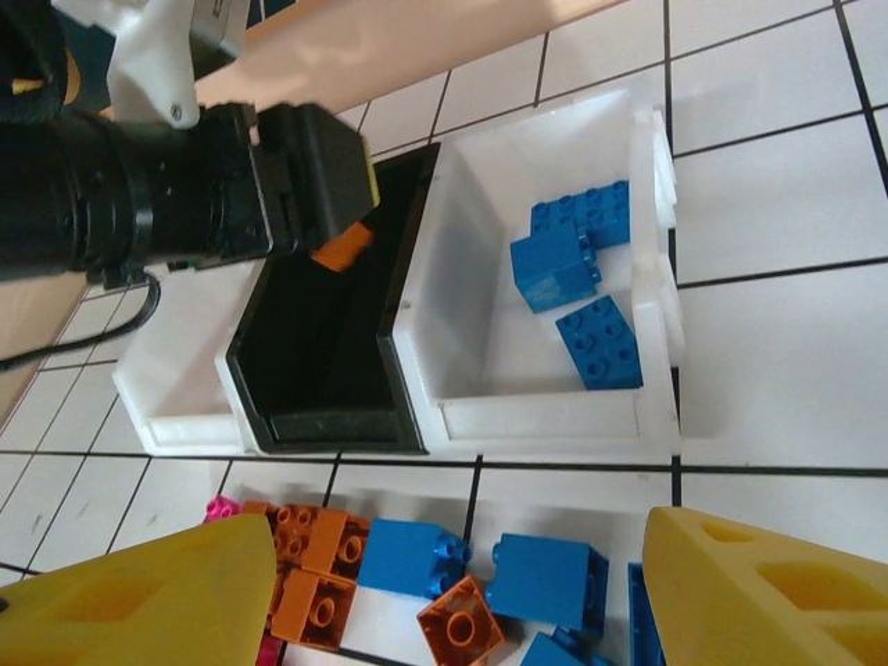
<question>To have a horizontal scan of the image reach the blue lego at pixel (411, 558) only after the blue brick at pixel (550, 582), should it begin at the right or left edge?</question>
<answer>right</answer>
<question>Looking from the camera, where would a wedge on the blue lego at pixel (411, 558) stop it from drifting sideways into the blue brick at pixel (550, 582), right or left?</question>
<answer>right</answer>
